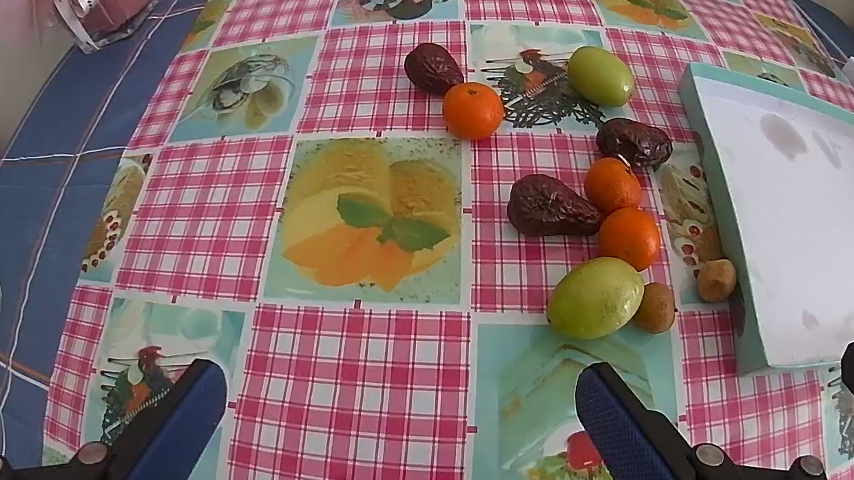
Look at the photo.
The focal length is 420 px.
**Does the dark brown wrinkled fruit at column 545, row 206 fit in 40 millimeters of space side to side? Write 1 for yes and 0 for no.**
1

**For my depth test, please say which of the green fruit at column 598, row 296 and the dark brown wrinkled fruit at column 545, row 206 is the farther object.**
The dark brown wrinkled fruit

